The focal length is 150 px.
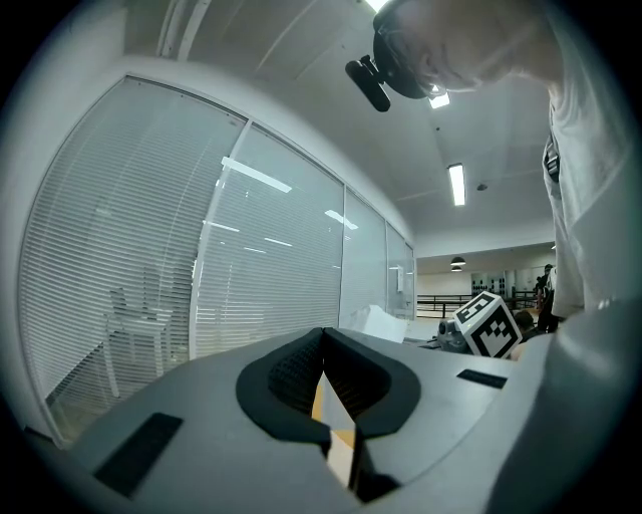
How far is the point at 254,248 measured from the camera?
889mm

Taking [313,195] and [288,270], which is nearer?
[288,270]

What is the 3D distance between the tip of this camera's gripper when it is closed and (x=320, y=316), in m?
1.228

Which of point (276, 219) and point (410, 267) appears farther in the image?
point (410, 267)

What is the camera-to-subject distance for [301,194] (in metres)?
1.217

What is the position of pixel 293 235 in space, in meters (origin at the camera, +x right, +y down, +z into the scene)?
(-0.207, -0.146, 1.120)

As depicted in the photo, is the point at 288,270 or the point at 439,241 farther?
the point at 439,241

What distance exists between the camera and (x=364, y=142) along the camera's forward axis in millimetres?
2180

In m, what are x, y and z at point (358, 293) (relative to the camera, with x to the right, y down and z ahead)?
(0.442, 0.457, 1.718)

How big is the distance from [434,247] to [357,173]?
10.258 ft

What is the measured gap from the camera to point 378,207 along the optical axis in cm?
241.7

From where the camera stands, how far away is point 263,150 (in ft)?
3.175

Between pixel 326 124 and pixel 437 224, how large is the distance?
3802mm

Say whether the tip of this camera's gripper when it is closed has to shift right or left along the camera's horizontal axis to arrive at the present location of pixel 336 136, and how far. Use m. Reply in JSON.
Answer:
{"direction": "right", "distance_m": 0.209}

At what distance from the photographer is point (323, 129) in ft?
5.124

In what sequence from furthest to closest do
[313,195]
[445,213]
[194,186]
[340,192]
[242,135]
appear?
[445,213], [340,192], [313,195], [242,135], [194,186]

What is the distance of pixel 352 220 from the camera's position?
176.3 cm

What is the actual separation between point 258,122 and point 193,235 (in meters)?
0.981

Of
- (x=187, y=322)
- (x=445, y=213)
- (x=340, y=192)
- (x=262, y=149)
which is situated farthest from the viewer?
(x=445, y=213)

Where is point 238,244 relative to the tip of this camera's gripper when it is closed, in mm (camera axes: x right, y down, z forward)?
(-489, -114, 707)

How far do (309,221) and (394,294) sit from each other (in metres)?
2.204

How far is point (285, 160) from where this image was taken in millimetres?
1117

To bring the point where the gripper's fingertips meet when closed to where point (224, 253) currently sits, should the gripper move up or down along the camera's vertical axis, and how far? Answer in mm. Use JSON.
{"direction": "up", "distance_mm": 61}

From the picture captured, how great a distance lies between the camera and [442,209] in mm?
3416

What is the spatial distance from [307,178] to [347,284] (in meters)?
1.128

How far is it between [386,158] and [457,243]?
2889 millimetres

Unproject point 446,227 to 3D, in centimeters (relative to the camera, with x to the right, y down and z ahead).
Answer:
(341.9, -74.6, 338.9)
